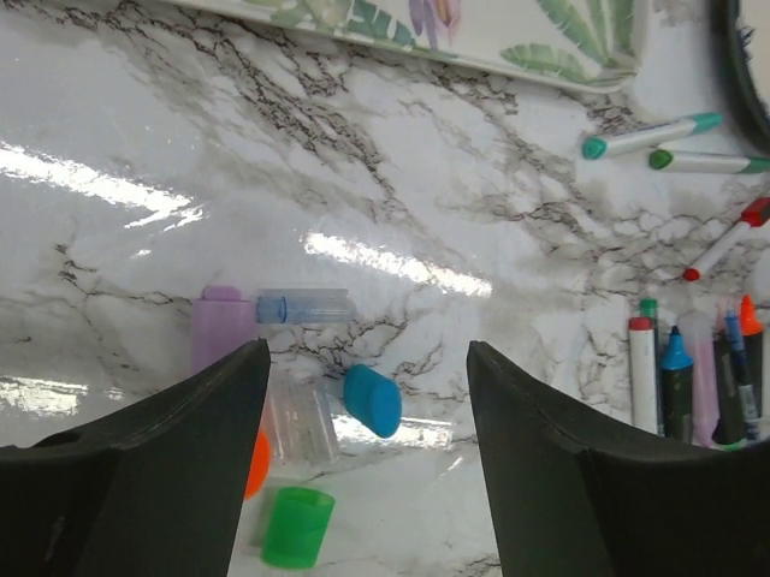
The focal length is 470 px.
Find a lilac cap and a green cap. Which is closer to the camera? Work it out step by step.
Lilac cap: pixel (223, 317), depth ≈ 18.1 cm
Green cap: pixel (301, 517), depth ≈ 20.5 cm
Depths: 18.1 < 20.5
Closer: lilac cap
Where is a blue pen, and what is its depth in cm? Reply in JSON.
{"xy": [730, 319], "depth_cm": 33.8}
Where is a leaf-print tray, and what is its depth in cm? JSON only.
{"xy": [573, 45], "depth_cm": 26.4}
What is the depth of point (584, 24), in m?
0.27
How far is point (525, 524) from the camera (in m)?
0.09
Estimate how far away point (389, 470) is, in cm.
23.6
